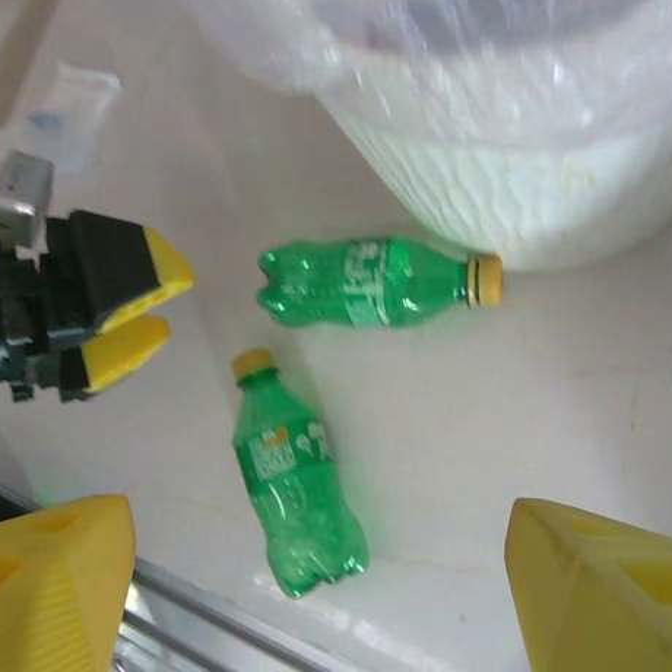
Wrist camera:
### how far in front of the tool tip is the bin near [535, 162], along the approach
Roughly 0.158 meters ahead of the tips.

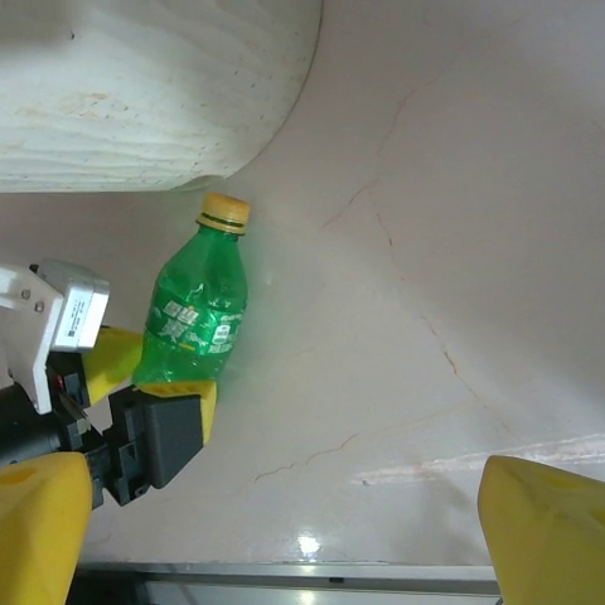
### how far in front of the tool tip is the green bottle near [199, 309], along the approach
Roughly 0.199 meters ahead of the tips.

